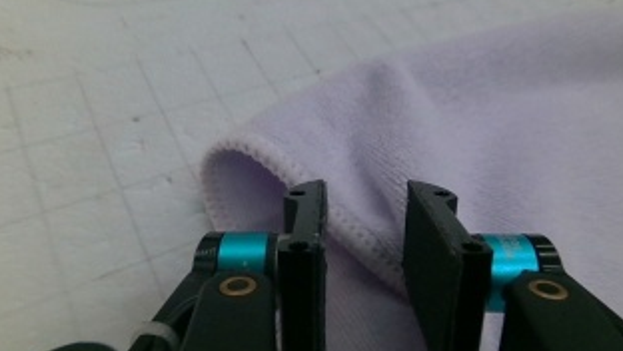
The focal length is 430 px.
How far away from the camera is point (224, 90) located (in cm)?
15.4

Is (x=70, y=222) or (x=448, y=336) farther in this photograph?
(x=70, y=222)

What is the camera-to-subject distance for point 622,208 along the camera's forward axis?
155mm

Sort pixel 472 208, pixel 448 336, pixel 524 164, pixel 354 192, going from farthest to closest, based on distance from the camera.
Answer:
pixel 524 164 → pixel 472 208 → pixel 354 192 → pixel 448 336

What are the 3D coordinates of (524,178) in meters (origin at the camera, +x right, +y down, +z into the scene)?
(0.075, 0.001, 0.151)

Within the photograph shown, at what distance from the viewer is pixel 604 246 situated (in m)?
0.139

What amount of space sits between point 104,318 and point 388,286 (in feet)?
0.225

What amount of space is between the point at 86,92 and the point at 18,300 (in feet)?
0.226

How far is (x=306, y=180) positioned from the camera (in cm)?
10.0

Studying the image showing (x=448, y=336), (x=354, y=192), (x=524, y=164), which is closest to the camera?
(x=448, y=336)

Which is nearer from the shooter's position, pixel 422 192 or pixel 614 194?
pixel 422 192

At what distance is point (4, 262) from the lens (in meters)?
0.108

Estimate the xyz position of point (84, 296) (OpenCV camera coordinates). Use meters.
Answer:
(-0.056, 0.030, 0.106)

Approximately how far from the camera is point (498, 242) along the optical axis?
80mm

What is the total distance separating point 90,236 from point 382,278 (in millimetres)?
77

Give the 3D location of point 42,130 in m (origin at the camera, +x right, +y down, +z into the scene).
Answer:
(-0.080, -0.013, 0.131)

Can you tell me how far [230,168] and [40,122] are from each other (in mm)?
67

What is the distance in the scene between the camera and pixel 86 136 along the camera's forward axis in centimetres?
13.3

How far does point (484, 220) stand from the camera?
0.430ft

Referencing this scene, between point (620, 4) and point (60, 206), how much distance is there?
29.9 cm

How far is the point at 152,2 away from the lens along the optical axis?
173 millimetres

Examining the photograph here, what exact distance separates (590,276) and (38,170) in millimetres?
164
